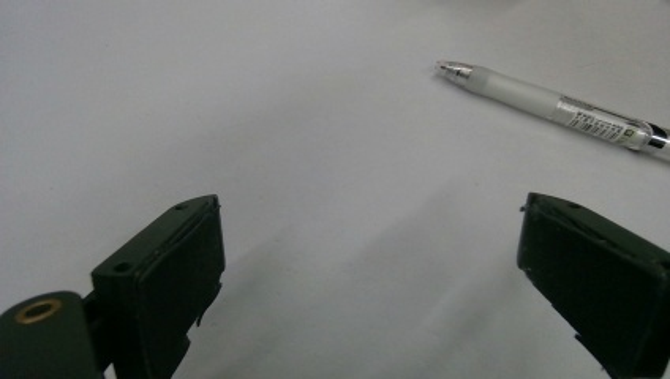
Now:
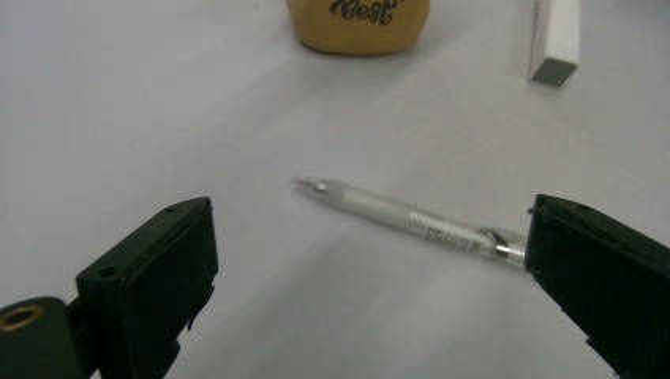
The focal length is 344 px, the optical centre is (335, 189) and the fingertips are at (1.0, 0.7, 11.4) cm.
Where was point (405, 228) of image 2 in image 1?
[549, 116]
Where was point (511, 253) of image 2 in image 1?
[666, 145]
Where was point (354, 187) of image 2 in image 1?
[500, 73]
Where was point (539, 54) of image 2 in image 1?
out of view
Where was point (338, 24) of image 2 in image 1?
out of view
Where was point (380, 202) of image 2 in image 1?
[526, 90]
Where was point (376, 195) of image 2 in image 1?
[523, 82]
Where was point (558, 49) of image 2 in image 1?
out of view
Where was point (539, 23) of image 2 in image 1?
out of view
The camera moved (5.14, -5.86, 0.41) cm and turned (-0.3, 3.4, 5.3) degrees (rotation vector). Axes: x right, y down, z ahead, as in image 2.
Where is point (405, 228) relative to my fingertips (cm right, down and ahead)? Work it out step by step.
In image 1: (549, 116)
Lens distortion: small
With the camera's turn undone = (549, 116) rotated by (0.3, -3.4, -5.3) degrees = (515, 99)
Parallax in y = 99 − 228 = -129 px
Pixels from centre = 99 − 189 = -90 px
Depth = (focal length × move down − pixels from centre × move ahead) ÷ parallax = (344 × (-5.86) − (-90) × 0.41) ÷ (-129) = (-2015.84 − (-36.9)) ÷ (-129) = -1978.94 ÷ (-129) = 15.3 cm
Right of the camera = (x − centre x) × depth ÷ focal length = (405 − 335) × 15.3 ÷ 344 = 3.1 cm
Down from the camera = (y − centre y) × depth ÷ focal length = (228 − 189) × 15.3 ÷ 344 = 1.7 cm
From the fingertips = (right, down, depth) − fingertips = (3.1, 1.7, 15.3) − (1.0, 0.7, 11.4) = (2.1, 1.0, 3.9) cm
Between the fingers? no
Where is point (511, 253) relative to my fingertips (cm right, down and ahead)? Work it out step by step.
In image 1: (666, 145)
Lens distortion: small
With the camera's turn undone = (666, 145) rotated by (0.3, -3.4, -5.3) degrees = (624, 118)
Parallax in y = 118 − 253 = -135 px
Pixels from centre = 118 − 189 = -71 px
Depth = (focal length × move down − pixels from centre × move ahead) ÷ parallax = (344 × (-5.86) − (-71) × 0.41) ÷ (-135) = (-2015.84 − (-29.11)) ÷ (-135) = -1986.73 ÷ (-135) = 14.7 cm
Right of the camera = (x − centre x) × depth ÷ focal length = (511 − 335) × 14.7 ÷ 344 = 7.5 cm
Down from the camera = (y − centre y) × depth ÷ focal length = (253 − 189) × 14.7 ÷ 344 = 2.7 cm
From the fingertips = (right, down, depth) − fingertips = (7.5, 2.7, 14.7) − (1.0, 0.7, 11.4) = (6.5, 2.0, 3.3) cm
Between the fingers? no
